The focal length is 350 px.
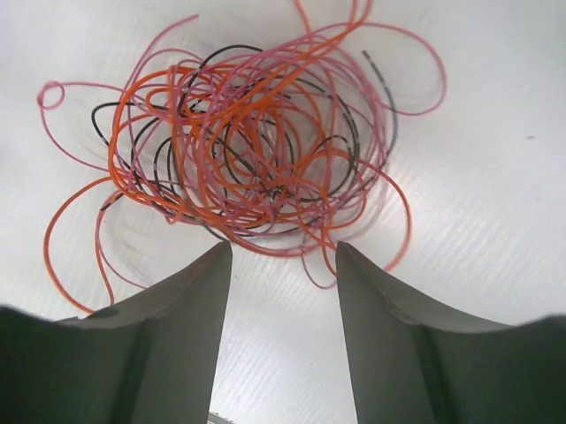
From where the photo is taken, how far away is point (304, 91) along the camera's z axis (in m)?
0.191

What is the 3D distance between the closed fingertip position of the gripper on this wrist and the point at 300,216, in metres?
0.058

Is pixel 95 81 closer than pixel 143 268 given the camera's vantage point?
Yes

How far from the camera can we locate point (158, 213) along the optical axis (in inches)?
8.30

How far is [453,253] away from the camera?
0.683ft

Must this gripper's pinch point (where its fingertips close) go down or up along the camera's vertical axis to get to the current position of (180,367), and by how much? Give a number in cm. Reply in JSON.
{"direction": "down", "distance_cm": 1.9}

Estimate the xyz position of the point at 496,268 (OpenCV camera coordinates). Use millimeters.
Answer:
(130, 32, 209)

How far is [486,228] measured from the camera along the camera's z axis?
204mm

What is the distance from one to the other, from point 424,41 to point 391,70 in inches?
0.87

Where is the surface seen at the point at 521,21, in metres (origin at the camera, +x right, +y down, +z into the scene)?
(0.124, -0.102, 0.179)

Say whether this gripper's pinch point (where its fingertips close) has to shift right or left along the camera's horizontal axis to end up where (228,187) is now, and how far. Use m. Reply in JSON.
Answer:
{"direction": "left", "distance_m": 0.030}

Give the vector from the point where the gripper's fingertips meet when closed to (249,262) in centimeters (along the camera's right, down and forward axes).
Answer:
(-2.0, 1.1, 6.6)

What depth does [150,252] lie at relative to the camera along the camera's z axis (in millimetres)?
217

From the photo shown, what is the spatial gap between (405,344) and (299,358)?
0.580ft

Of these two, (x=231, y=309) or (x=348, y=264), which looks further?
(x=231, y=309)

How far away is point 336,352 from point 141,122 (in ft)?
0.616

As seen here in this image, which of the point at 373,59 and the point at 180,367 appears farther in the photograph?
the point at 373,59

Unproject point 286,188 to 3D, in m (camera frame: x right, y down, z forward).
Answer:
(0.002, -0.016, 0.197)

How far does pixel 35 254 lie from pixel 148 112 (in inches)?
4.82

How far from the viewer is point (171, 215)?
0.206m

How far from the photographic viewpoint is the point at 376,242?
8.22 inches

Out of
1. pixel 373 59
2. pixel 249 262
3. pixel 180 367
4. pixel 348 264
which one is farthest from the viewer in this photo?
pixel 249 262

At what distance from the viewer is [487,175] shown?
0.646ft

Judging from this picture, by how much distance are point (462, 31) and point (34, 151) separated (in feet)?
0.830

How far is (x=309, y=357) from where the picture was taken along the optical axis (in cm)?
22.9

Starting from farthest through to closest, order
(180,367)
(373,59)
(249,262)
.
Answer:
(249,262) > (373,59) > (180,367)

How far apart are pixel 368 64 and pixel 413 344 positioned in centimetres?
16.4
